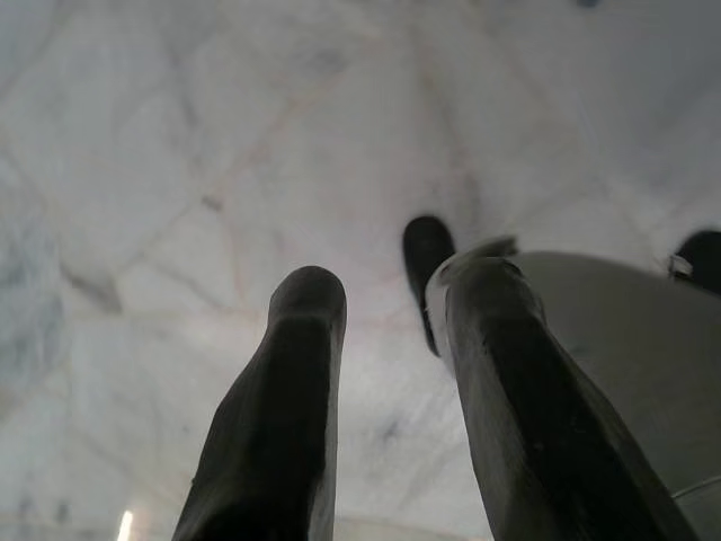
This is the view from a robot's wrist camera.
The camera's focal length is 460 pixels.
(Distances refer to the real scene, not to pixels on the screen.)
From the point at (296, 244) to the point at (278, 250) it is 2.7 centimetres.
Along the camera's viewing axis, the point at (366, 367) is 63.0 centimetres out.
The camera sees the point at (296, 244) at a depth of 61.7 centimetres.
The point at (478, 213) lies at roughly 58.2 centimetres from the camera.
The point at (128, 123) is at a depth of 62.3 centimetres.
